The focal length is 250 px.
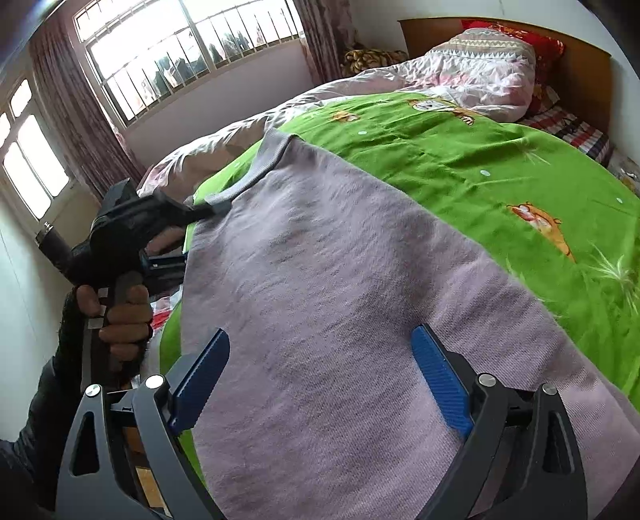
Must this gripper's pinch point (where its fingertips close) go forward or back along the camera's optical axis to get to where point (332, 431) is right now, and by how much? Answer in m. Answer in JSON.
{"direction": "back", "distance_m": 0.030}

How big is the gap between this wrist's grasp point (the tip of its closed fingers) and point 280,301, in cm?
3.5

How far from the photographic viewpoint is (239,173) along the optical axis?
0.318m

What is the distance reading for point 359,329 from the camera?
0.410ft

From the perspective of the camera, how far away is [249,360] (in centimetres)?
13.6

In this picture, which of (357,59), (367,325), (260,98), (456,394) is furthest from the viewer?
(260,98)

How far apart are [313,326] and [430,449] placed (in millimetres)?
90

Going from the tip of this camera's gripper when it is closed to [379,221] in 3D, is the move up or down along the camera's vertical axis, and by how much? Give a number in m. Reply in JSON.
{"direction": "up", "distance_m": 0.066}

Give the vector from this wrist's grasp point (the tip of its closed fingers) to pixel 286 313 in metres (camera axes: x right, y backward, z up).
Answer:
(-0.021, -0.013, 0.008)

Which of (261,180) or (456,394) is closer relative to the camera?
(456,394)

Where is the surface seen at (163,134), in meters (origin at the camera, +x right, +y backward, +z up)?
(-1.182, -1.385, 0.990)

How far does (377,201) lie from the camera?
16.7 centimetres

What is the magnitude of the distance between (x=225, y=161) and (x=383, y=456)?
2.244ft

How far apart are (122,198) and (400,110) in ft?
1.235

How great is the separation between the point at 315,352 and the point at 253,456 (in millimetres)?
70

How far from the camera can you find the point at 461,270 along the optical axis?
129 millimetres

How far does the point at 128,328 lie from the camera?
0.526ft

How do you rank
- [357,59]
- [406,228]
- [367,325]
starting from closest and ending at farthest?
[367,325], [406,228], [357,59]

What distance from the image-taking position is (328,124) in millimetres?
312

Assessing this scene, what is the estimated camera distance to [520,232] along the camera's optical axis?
14.2 centimetres

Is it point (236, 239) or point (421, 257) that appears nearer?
point (421, 257)

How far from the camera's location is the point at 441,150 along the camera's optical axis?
223mm

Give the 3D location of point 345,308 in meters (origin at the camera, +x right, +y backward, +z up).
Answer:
(0.013, -0.134, -0.023)

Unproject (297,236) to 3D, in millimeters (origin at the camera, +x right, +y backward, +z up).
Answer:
(-16, -176, 21)

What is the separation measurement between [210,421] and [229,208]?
19.1 cm

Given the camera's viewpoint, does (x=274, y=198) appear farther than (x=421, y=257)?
Yes

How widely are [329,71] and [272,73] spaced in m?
0.426
